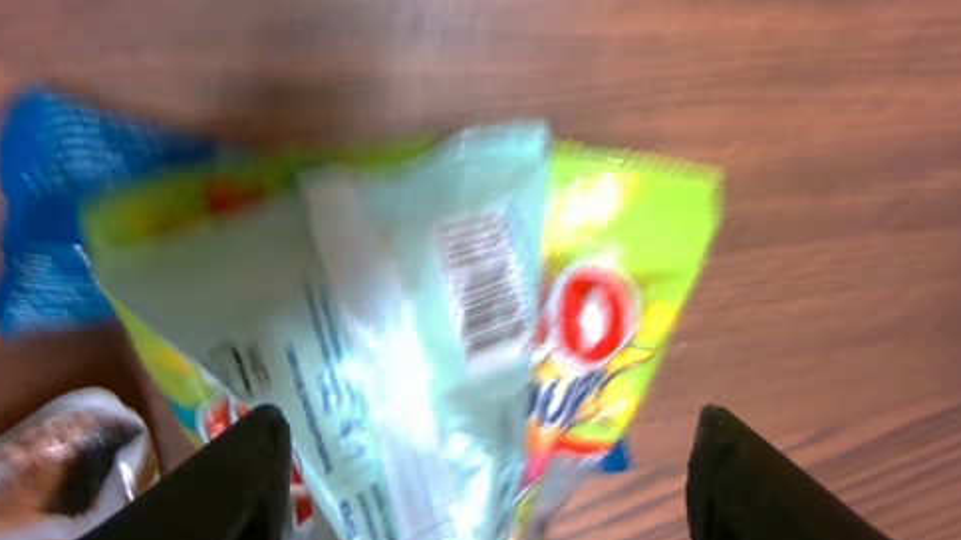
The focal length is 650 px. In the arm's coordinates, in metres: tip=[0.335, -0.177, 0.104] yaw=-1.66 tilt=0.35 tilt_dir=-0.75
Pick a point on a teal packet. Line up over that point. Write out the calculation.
Teal packet: pixel (346, 298)
Going straight down, the gripper lands at: (448, 377)
Offset right in the image ~ -0.017 m
Offset up in the image ~ 0.016 m
Image right, in the arm's axes = (cos(yaw), sin(yaw)) = (cos(-1.66), sin(-1.66)) = (-0.089, -0.996)
Image up, in the arm's axes = (-sin(yaw), cos(yaw)) = (0.996, -0.089)
Move = offset right * image right + offset up * image up = -0.017 * (-0.089, -0.996) + 0.016 * (0.996, -0.089) = (0.017, 0.016) m
Target = tip + move = (0.335, -0.177) + (0.017, 0.016) = (0.352, -0.161) m
Length of the move = sqrt(0.017**2 + 0.016**2) = 0.023 m
Lined up before the move (within 0.02 m)? 0.023 >= 0.02, so no
